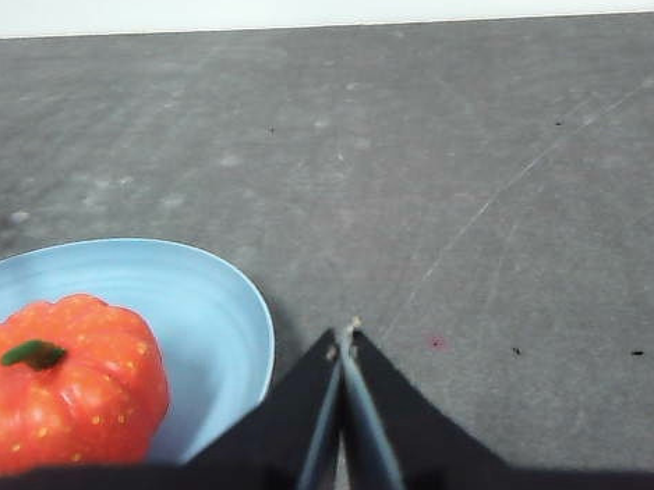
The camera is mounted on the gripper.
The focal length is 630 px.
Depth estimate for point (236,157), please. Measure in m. ~0.474 m
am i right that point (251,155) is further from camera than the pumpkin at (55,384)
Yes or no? yes
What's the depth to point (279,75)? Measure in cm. ~61.2 cm
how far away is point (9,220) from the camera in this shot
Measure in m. ~0.425 m
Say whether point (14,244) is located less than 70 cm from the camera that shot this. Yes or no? yes
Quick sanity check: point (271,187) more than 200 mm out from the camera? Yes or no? yes
